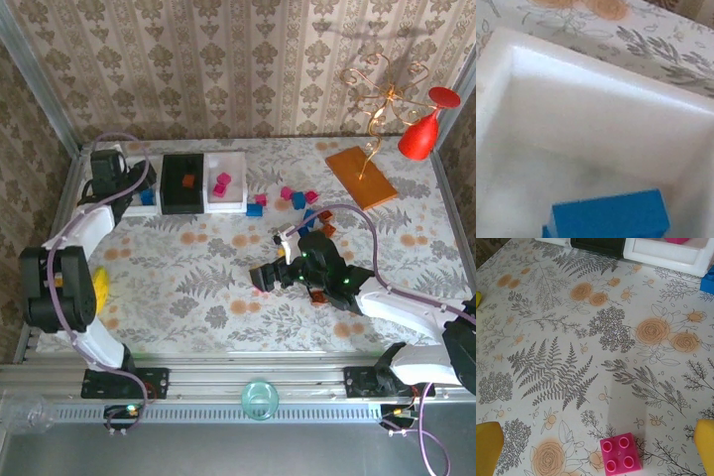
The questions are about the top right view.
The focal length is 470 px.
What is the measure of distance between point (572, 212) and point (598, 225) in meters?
0.01

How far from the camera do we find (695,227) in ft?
0.68

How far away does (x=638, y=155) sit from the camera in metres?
0.26

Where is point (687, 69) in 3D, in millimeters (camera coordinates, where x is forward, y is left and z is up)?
(342, -67, 37)

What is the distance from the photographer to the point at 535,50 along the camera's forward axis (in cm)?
22.4

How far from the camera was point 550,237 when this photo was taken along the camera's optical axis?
22.1 centimetres

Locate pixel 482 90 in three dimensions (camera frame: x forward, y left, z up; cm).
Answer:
(20.9, 4.5, 1.1)

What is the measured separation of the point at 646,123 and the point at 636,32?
0.424ft

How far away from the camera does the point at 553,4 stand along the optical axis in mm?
351

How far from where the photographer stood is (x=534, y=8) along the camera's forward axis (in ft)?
1.13

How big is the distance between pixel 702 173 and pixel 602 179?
2.95 inches

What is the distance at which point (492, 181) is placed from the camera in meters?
0.27

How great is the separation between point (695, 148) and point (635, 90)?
46mm

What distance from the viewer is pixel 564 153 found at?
0.29m

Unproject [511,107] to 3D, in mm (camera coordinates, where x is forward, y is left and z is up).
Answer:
(257, 41, 5)

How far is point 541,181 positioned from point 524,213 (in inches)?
0.85

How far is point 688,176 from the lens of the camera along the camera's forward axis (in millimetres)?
253

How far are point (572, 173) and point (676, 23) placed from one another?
0.15 metres
